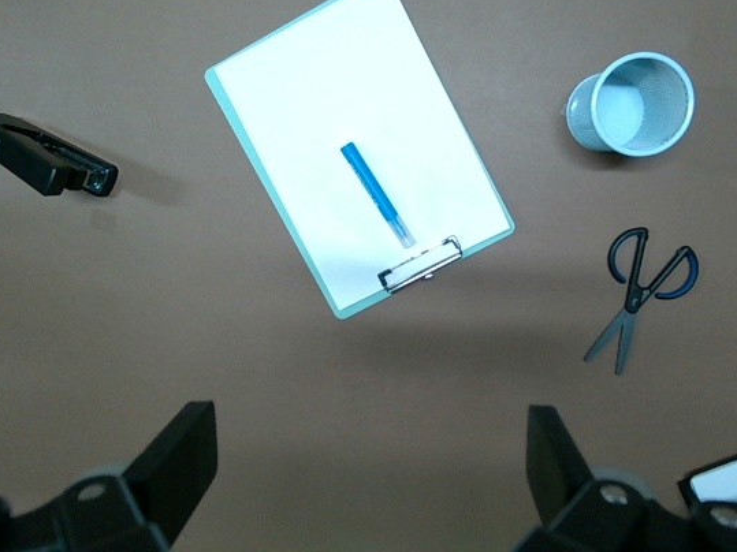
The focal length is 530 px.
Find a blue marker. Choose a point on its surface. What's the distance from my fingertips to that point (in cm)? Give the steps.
Where the fingertips would meet: pixel (377, 418), depth ~ 16.4 cm
Blue marker: pixel (349, 149), depth ~ 55.9 cm
Ahead = object depth - fingertip depth = 55.9 - 16.4 = 39.5 cm
Right of the fingertips ~ -5.5 cm
Down from the fingertips ~ -14.1 cm
Total distance = sqrt(ahead**2 + right**2 + down**2) = sqrt(39.5**2 + (-5.5)**2 + (-14.1)**2) = 42.3 cm
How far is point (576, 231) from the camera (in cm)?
57.0
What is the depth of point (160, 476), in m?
0.116
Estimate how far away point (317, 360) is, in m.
0.599
